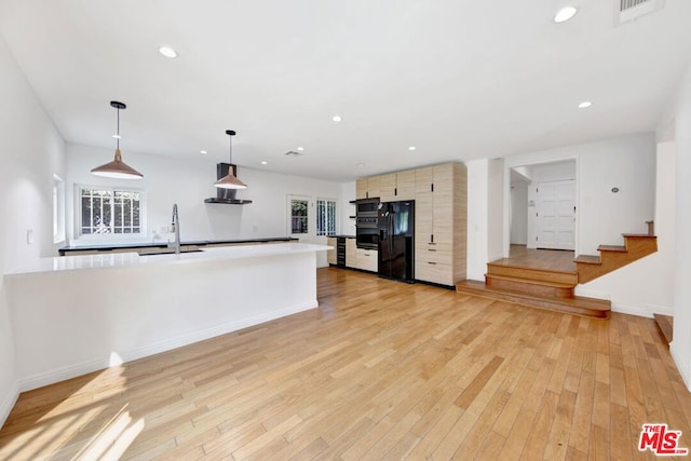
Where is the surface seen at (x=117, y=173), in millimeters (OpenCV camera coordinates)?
(-2260, -566, 2598)

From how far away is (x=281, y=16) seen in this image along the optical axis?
1606 millimetres

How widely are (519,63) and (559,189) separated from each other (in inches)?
280

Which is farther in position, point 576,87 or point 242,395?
point 576,87

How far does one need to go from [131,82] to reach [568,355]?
15.9ft

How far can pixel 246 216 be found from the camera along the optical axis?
20.1 feet

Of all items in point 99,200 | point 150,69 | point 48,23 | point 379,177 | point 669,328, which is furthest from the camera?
point 379,177

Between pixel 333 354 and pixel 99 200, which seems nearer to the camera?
pixel 333 354

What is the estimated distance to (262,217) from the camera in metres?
6.39

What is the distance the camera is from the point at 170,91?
2.52 m

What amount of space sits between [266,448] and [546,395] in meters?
2.04

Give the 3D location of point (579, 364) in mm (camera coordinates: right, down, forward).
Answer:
(2154, 1234, 2418)

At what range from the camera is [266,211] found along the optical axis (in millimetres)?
6430

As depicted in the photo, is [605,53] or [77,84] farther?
[77,84]

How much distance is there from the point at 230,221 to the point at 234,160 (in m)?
1.38

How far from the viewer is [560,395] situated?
1986 millimetres

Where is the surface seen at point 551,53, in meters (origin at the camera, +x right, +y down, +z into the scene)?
(1.53, -1.32, 1.95)

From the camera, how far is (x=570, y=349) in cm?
271

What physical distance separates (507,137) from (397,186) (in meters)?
2.39

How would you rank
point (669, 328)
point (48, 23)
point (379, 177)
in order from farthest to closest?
point (379, 177), point (669, 328), point (48, 23)

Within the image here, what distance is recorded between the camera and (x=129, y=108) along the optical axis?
2.90 meters

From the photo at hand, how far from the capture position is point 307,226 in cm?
729

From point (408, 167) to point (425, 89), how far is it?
3500mm
